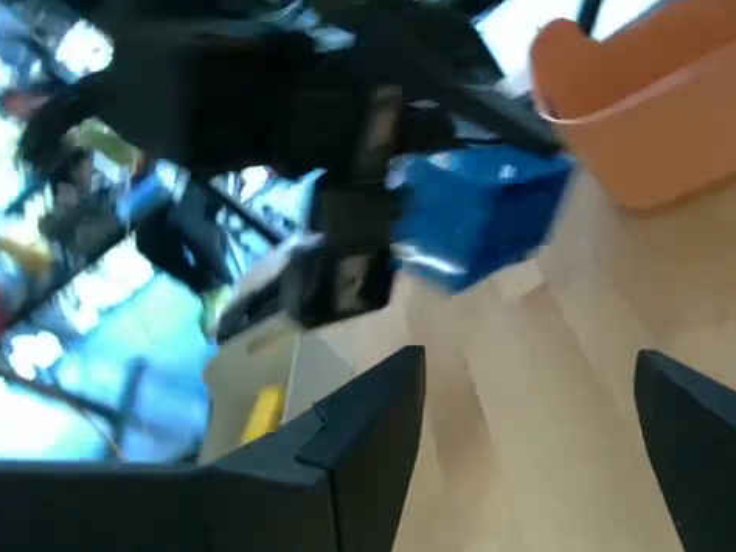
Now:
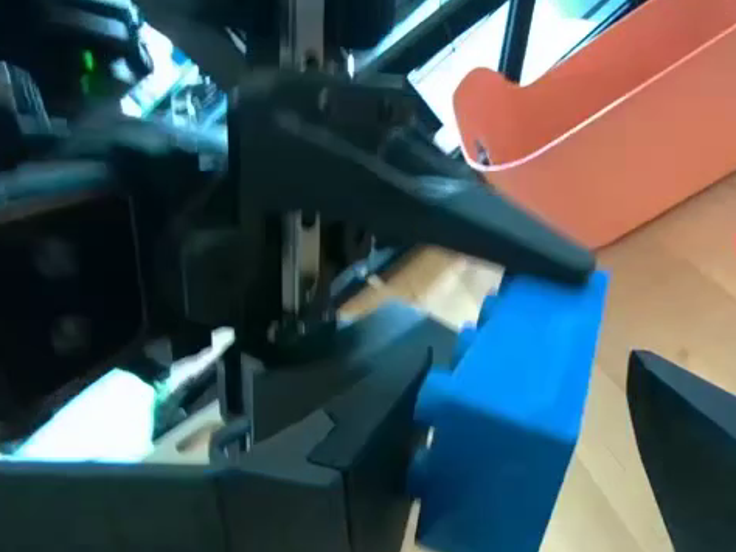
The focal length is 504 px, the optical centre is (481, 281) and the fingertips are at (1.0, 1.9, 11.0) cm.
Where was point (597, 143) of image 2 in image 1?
[666, 107]
